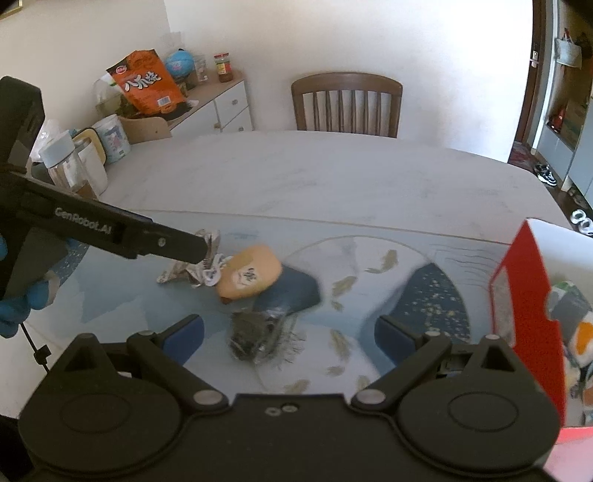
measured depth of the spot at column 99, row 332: 0.298 m
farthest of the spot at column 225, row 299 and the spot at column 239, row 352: the spot at column 225, row 299
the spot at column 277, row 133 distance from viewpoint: 0.604 m
